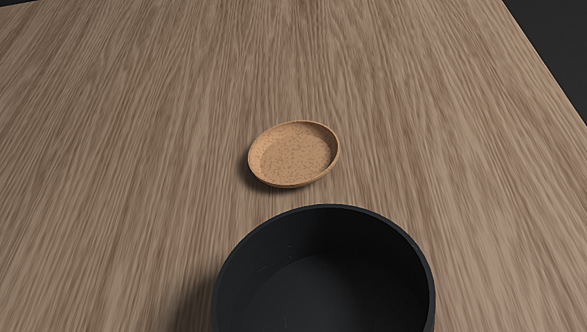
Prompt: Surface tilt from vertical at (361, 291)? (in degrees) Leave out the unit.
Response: 90

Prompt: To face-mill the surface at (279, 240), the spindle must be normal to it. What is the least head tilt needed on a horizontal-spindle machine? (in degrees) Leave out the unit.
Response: 0

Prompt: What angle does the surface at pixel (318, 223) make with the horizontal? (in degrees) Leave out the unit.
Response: 90

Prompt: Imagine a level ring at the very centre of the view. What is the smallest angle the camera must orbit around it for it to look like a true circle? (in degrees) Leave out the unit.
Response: 46

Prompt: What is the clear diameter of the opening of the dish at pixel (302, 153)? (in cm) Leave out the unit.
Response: 5

